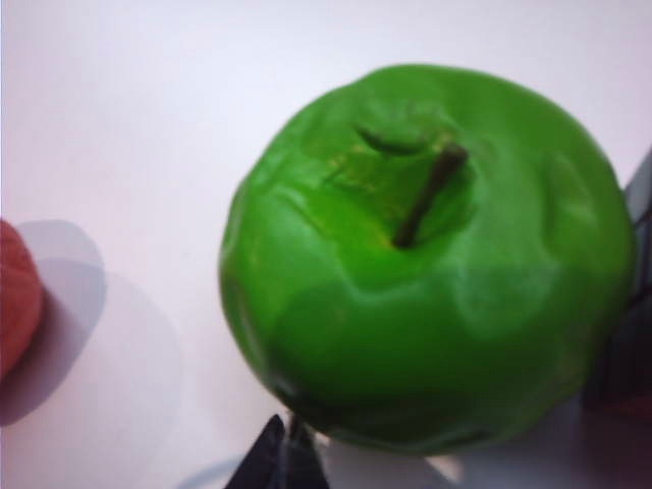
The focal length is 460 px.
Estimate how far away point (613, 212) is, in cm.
7.2
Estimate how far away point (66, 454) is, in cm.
14.7
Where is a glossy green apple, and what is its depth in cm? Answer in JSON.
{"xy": [433, 345], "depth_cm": 6.5}
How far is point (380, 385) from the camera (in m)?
0.07
